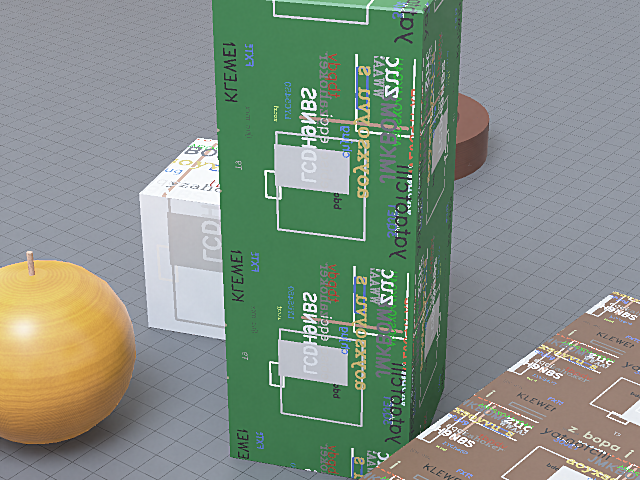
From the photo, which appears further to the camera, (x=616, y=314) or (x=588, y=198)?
(x=588, y=198)

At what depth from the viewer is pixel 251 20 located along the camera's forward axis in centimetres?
46.6

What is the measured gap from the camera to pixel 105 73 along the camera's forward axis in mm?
971

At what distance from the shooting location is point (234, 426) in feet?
1.79

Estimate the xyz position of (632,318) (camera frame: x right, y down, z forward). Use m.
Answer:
(0.126, 0.032, 0.541)

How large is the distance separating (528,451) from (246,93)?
0.16 m

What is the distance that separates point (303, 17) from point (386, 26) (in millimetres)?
29

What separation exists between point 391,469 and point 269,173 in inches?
4.61

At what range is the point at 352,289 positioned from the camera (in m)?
0.50

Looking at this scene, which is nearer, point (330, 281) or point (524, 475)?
point (524, 475)

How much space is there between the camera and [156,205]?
2.023 ft

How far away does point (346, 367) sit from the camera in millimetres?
519

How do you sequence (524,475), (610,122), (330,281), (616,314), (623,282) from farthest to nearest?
(610,122) → (623,282) → (616,314) → (330,281) → (524,475)

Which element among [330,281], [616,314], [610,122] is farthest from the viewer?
[610,122]

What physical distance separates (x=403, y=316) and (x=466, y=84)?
474 mm

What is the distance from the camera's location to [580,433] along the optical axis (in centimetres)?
47.0

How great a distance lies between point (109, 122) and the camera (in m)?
0.89

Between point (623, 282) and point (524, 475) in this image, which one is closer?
point (524, 475)

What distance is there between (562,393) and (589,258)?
0.23m

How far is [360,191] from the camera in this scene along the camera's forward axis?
483mm

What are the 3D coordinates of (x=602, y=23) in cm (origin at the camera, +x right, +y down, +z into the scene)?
(22.6, -17.4, 107.2)

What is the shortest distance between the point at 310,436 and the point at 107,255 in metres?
0.22

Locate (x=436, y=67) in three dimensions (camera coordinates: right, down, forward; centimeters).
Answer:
(4.2, -6.2, 48.3)
